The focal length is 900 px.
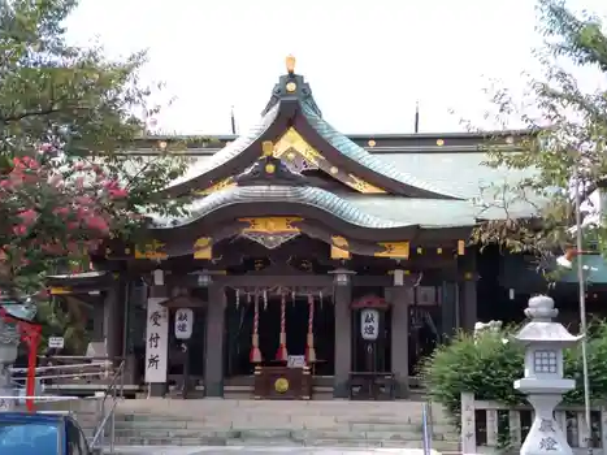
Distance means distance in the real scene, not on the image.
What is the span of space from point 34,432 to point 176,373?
42.7 ft

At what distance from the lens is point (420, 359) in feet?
67.5

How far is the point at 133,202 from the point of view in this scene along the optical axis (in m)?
17.3

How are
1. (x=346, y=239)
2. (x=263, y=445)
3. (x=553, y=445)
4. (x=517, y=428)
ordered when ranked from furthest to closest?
(x=346, y=239)
(x=263, y=445)
(x=517, y=428)
(x=553, y=445)

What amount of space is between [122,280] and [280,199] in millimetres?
5155

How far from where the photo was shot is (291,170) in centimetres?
2083

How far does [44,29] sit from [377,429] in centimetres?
882

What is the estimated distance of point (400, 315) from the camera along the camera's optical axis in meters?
20.2

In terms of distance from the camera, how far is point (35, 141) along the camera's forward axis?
589 inches

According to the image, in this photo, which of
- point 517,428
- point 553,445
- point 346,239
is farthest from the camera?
point 346,239

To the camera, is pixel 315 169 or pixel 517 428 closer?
pixel 517 428

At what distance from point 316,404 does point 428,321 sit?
4.59 metres

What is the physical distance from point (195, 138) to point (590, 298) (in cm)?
1107

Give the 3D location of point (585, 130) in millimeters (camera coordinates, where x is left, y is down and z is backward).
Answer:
(-4268, -1466, -13751)

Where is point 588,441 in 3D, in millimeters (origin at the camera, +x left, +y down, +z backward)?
(-3824, 2874, -12207)

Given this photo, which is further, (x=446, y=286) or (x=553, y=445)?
(x=446, y=286)

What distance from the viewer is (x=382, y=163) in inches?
908

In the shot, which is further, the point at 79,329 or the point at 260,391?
the point at 260,391

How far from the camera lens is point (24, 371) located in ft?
61.2

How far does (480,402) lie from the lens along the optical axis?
42.1 ft

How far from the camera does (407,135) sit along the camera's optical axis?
2944 cm

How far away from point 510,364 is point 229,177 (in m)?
10.3

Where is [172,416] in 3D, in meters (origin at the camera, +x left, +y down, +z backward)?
(2.45, 3.53, -16.75)
